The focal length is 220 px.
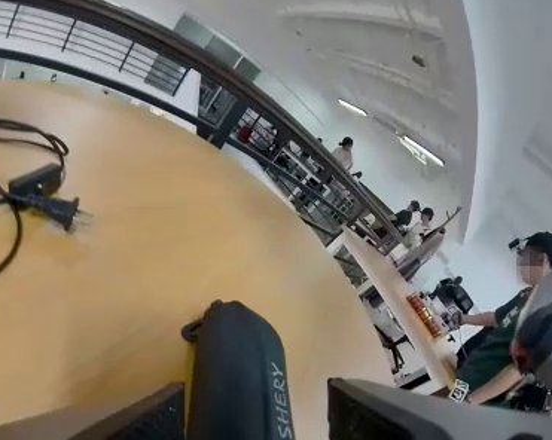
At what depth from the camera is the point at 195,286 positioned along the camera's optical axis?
0.210 meters

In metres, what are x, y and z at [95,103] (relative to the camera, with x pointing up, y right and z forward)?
(0.289, -0.388, 0.410)

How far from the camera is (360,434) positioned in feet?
0.163

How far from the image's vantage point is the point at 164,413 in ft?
0.174

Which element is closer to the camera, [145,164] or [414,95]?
[145,164]

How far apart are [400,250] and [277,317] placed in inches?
118.20

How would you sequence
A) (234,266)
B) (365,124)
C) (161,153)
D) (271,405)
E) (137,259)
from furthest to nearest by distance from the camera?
1. (365,124)
2. (161,153)
3. (234,266)
4. (137,259)
5. (271,405)

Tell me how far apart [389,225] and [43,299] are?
2.414 meters

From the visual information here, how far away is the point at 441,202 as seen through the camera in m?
4.866

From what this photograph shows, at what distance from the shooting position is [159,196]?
0.291m

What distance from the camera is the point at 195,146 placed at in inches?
23.72

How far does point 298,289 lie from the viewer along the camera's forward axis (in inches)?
14.11

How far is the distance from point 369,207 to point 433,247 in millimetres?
1132

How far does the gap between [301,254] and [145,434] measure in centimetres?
45.8

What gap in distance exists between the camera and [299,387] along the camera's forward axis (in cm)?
19.1

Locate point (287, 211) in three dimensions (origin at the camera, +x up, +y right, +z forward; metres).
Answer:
(0.026, 0.036, 0.698)

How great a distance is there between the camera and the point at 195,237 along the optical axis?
27.5cm

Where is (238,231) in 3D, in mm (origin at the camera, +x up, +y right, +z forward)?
(-18, -61, 372)

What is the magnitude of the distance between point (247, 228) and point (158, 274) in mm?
228

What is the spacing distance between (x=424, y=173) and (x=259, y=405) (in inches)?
248.48

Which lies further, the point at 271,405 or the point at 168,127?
the point at 168,127

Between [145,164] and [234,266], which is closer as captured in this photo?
[234,266]

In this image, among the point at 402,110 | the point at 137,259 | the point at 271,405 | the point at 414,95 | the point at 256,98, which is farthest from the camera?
the point at 402,110
